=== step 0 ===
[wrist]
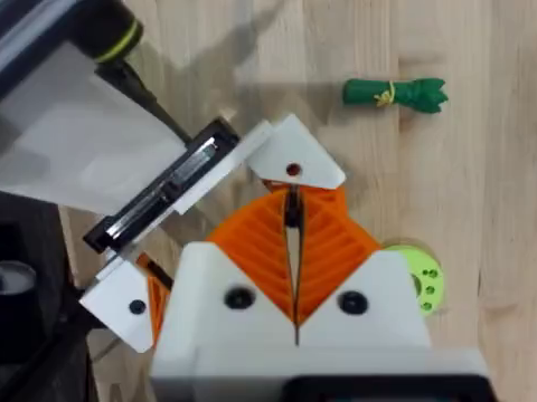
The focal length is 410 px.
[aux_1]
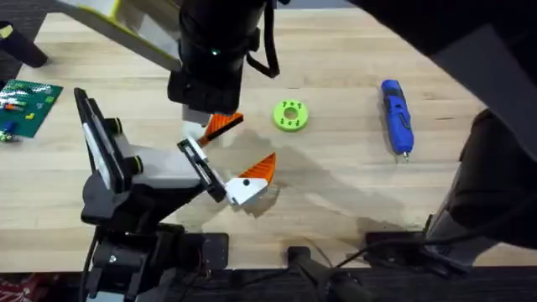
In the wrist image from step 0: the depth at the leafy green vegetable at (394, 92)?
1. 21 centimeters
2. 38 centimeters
2
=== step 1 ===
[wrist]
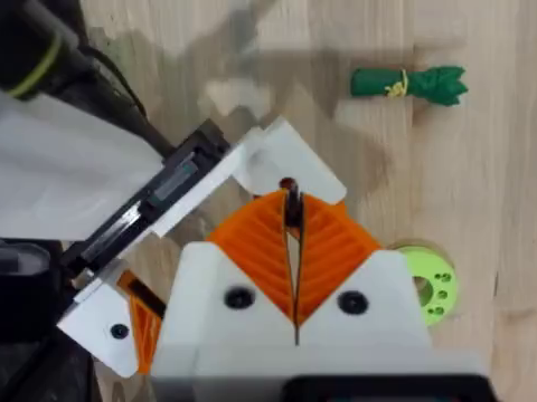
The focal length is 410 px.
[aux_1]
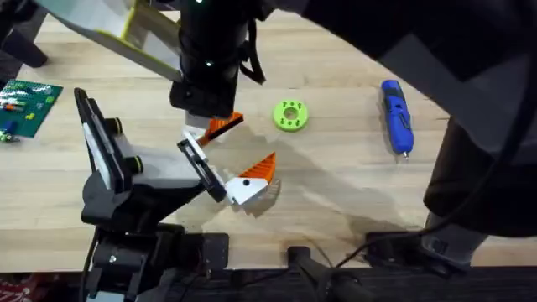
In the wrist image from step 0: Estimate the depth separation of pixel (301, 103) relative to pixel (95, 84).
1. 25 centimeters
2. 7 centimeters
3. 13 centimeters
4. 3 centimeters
1
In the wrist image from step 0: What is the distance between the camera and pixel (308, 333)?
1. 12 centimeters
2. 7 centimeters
1
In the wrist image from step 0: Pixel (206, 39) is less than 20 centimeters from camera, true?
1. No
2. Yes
1
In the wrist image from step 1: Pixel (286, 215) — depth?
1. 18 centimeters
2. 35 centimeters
1
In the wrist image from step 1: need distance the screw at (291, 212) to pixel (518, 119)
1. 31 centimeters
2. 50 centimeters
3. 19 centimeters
1
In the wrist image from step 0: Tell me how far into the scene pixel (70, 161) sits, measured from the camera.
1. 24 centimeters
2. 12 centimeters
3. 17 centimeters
3
